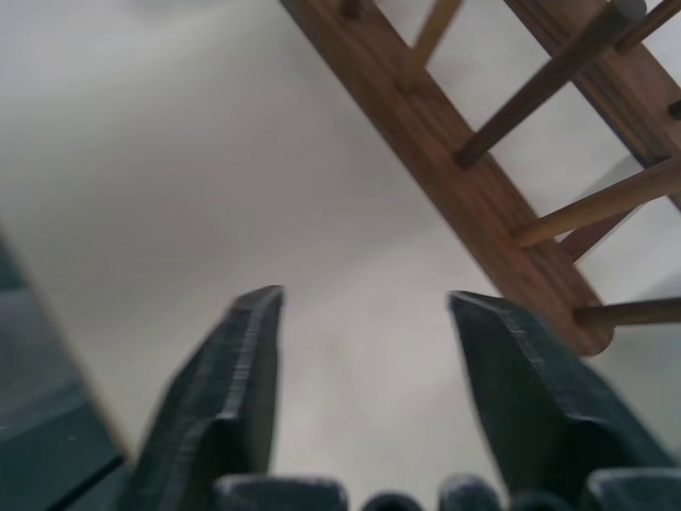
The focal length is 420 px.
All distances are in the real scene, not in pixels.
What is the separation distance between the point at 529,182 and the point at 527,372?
0.143 m

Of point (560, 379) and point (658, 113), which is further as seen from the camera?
point (658, 113)

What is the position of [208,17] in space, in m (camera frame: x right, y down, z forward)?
(-0.054, -0.103, 0.179)

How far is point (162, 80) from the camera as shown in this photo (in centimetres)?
16.9

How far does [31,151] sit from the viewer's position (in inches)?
6.09

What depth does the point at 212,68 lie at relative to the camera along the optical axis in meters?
0.174

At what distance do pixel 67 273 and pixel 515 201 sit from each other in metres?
0.177

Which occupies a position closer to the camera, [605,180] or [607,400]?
[607,400]

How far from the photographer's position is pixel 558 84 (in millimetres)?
119

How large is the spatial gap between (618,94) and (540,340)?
0.573 feet

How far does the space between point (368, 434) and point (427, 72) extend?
14.8cm

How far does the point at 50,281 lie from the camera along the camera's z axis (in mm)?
147

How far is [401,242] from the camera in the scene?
173 millimetres

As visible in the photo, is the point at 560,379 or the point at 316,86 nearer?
the point at 560,379

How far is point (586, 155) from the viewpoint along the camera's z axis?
0.637 feet

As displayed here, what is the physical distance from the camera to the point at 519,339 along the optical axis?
0.071 metres

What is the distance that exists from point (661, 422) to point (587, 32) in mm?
163

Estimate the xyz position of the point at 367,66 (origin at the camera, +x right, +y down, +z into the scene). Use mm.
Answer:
(14, -81, 177)

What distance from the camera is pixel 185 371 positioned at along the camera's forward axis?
2.70 inches

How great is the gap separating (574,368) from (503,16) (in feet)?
0.634

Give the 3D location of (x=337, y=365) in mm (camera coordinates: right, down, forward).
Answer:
(1, 39, 150)
